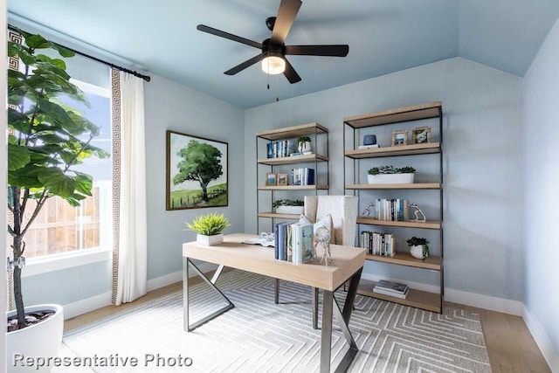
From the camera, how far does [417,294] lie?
2.77 meters

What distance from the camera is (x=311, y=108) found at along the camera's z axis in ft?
12.2

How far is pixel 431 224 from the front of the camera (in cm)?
251

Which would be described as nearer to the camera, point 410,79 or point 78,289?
point 78,289

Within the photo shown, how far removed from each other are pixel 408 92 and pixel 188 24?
2.42m

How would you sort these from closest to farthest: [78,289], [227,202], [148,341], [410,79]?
[148,341]
[78,289]
[410,79]
[227,202]

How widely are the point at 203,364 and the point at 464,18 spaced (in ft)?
10.5

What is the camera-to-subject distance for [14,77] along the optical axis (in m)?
1.41

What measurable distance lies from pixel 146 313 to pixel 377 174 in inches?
108

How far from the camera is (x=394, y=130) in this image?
121 inches

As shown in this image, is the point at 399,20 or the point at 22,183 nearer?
the point at 22,183

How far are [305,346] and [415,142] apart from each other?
7.37 ft

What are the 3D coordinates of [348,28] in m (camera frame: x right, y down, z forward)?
(0.58, -1.35, 2.21)

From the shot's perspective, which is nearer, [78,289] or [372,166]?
[78,289]

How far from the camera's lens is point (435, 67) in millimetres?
2854

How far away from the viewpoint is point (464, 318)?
93.3 inches

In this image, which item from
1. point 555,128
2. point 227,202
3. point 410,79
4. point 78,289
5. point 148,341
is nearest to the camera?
point 555,128

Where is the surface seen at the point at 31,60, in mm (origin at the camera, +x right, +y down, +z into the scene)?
(-1392, -704, 1455)

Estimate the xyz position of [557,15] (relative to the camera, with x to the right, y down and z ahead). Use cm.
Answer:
(173, -107, 162)

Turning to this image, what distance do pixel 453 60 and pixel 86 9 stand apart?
3.41 meters

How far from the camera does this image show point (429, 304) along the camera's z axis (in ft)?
8.28

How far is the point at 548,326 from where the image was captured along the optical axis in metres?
1.80

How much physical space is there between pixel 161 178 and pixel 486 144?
3582 mm
